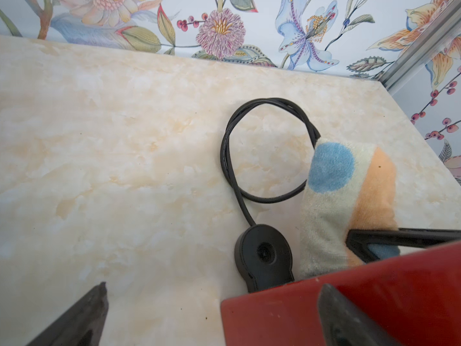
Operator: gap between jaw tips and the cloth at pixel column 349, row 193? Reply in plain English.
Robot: approx 15.3 centimeters
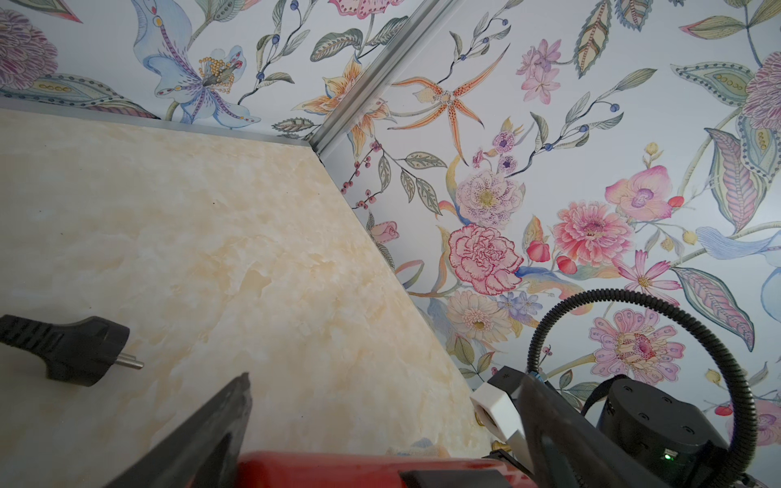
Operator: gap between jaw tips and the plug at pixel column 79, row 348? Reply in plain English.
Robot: approx 21.2 centimeters
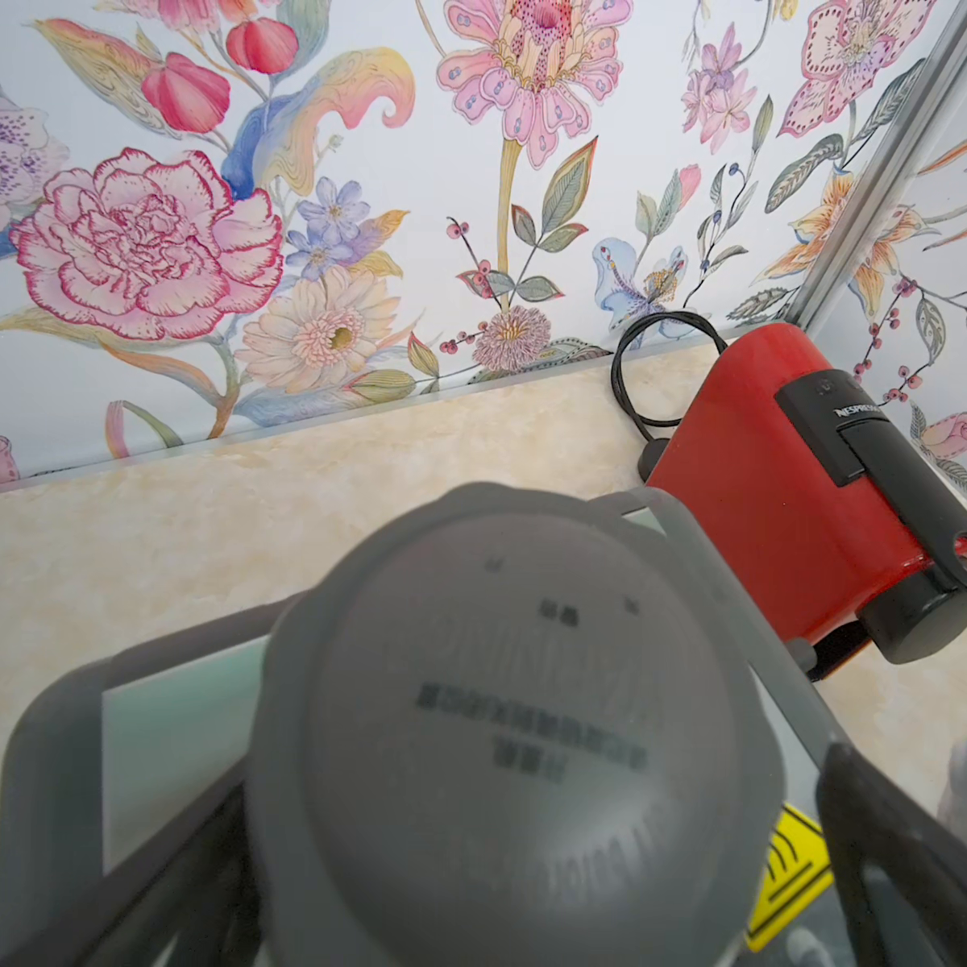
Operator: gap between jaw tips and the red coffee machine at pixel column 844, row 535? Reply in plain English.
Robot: approx 25.5 centimeters
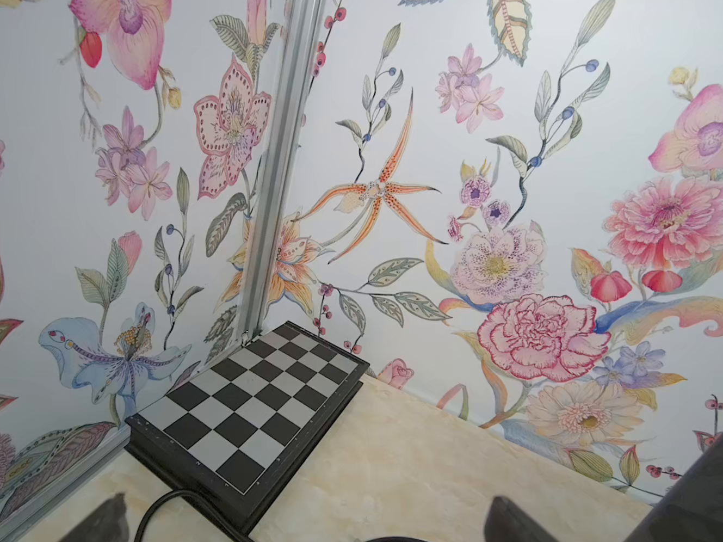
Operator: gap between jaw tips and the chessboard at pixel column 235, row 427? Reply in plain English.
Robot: approx 31.5 centimeters
